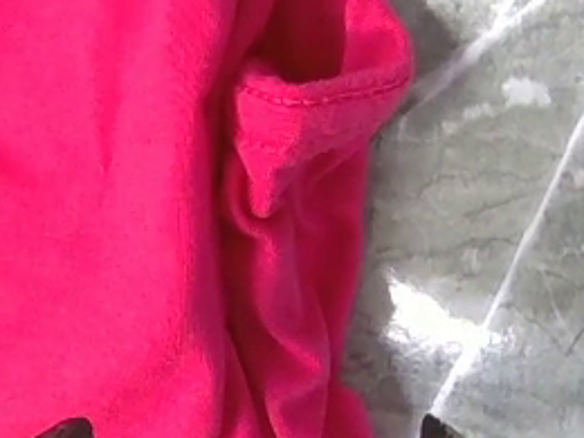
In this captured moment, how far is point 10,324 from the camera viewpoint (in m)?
0.19

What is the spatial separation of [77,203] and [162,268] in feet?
0.10

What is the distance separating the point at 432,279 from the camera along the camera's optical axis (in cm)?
18.4

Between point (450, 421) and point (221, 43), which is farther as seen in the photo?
point (450, 421)

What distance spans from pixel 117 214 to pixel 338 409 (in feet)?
0.20

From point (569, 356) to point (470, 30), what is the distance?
6.6 cm

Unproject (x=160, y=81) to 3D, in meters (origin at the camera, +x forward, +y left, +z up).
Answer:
(0.159, 0.023, 0.024)

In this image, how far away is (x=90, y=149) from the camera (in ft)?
0.58

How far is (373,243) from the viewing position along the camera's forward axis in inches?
7.41

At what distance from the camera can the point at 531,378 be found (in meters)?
0.18

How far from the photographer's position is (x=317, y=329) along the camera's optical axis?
18.0cm

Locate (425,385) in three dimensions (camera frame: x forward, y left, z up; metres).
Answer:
(0.190, -0.029, -0.036)

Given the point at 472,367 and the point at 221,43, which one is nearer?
the point at 221,43

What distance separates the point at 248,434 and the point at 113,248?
0.149ft

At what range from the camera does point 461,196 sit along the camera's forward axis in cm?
17.8

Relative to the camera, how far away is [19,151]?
0.623 feet

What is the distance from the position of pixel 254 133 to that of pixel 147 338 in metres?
0.04

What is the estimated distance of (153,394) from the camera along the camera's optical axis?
172 millimetres

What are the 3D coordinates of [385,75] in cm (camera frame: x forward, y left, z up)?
(15.6, -1.6, 2.4)

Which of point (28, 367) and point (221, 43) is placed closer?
point (221, 43)

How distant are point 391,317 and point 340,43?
0.06 m
